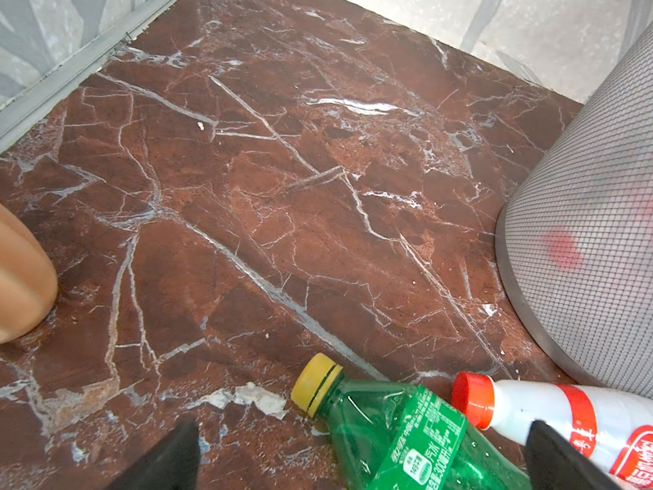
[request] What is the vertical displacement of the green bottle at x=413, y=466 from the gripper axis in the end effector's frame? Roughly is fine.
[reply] down by 0.08 metres
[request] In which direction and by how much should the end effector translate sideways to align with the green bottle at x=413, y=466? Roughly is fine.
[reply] right by 0.03 metres
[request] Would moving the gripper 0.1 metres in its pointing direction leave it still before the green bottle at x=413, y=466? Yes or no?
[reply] no
